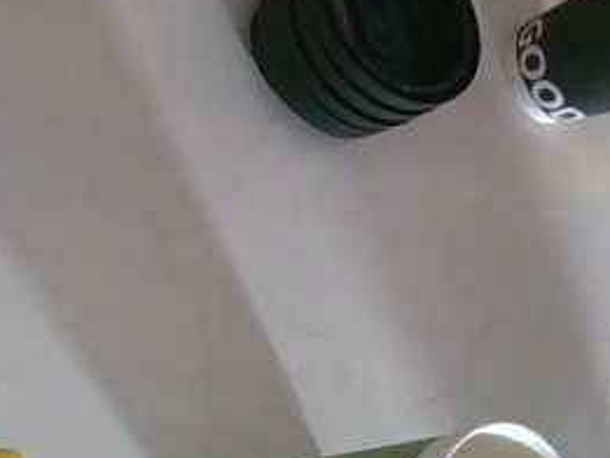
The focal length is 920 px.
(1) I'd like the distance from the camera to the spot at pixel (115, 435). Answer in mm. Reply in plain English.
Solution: From the lens, the spot at pixel (115, 435) is about 341 millimeters away.
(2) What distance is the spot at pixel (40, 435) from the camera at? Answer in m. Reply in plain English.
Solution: The spot at pixel (40, 435) lies at roughly 0.324 meters from the camera.
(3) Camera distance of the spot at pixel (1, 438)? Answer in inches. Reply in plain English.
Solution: The distance between the lens and the spot at pixel (1, 438) is 12.4 inches.
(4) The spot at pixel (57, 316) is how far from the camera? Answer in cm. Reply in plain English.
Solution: In camera coordinates, the spot at pixel (57, 316) has a depth of 33.6 centimeters.
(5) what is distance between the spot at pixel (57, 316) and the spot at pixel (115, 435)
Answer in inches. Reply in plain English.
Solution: The direct distance between the spot at pixel (57, 316) and the spot at pixel (115, 435) works out to 1.9 inches.
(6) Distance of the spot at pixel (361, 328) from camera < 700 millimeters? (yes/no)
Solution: yes
